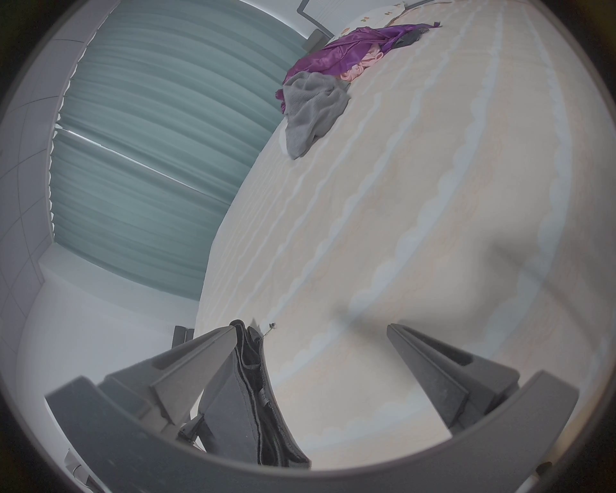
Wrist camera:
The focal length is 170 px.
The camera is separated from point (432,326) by 0.075 metres.
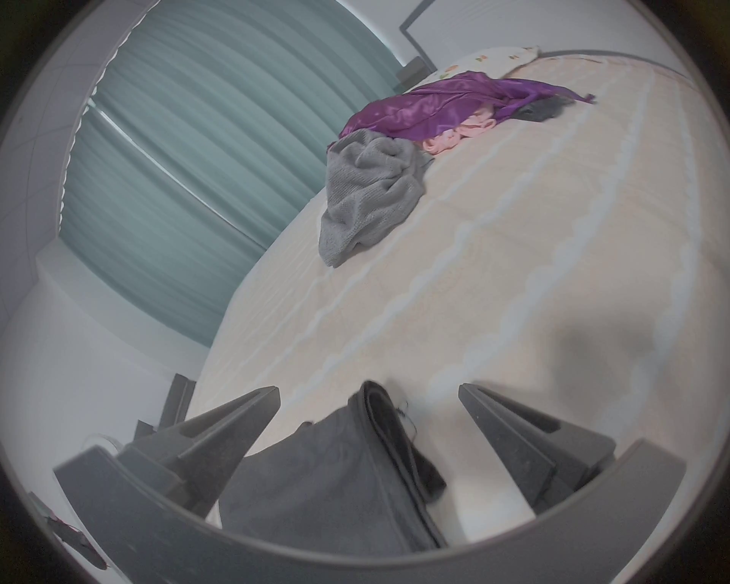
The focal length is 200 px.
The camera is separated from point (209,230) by 1.283 metres.
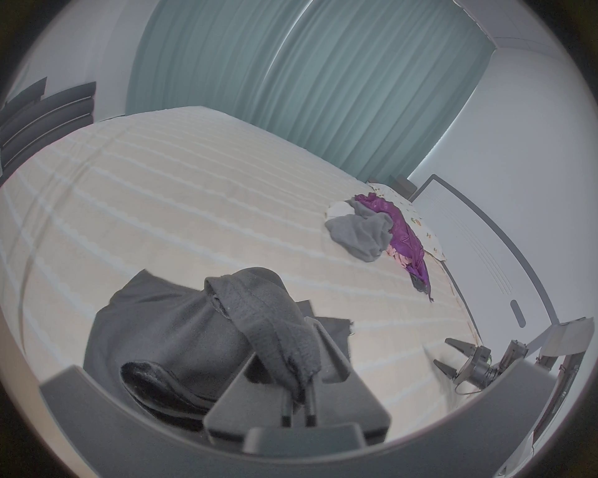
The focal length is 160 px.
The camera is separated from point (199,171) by 0.356 metres.
